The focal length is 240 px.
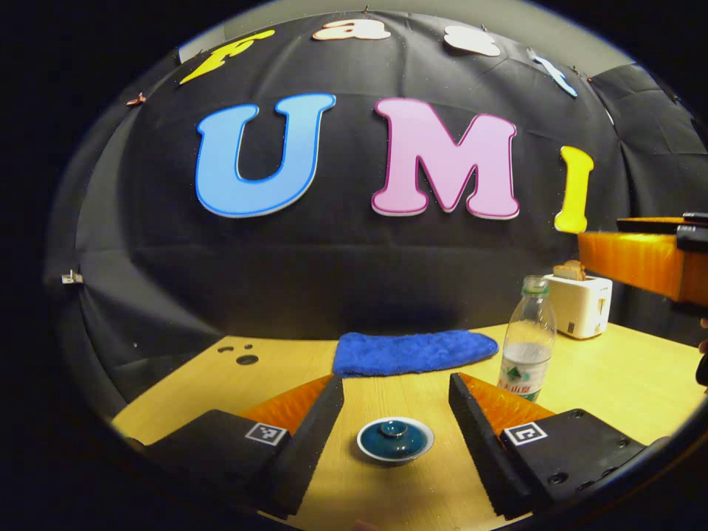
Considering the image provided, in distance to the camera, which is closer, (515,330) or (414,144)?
(515,330)

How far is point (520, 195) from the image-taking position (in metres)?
0.43

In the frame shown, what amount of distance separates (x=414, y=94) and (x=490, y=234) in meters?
0.42

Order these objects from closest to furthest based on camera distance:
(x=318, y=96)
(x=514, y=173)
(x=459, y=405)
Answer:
(x=459, y=405)
(x=318, y=96)
(x=514, y=173)

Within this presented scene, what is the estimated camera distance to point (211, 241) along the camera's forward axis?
1.468ft

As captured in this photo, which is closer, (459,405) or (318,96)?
(459,405)

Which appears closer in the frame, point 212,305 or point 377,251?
point 377,251

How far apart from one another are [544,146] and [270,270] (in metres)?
0.77

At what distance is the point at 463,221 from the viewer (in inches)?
17.96

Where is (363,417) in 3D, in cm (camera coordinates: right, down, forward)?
(0.4, 24.6, 27.0)

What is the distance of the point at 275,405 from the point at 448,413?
10.90 inches

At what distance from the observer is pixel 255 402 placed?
0.975 feet

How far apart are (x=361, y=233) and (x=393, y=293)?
0.545 feet

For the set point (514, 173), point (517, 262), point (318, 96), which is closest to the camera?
point (318, 96)

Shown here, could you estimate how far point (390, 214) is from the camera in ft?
1.46

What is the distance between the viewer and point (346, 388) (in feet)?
1.17

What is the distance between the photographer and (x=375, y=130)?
40.6 centimetres

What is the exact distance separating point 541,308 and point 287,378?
432 mm

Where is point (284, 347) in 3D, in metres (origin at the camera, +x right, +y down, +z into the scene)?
(-0.180, 0.229, 0.534)

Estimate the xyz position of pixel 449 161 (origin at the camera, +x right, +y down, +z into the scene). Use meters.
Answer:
(0.193, -0.254, 0.418)

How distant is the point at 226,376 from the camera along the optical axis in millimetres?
370

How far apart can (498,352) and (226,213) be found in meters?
0.66

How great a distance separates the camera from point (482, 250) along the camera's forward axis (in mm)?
475
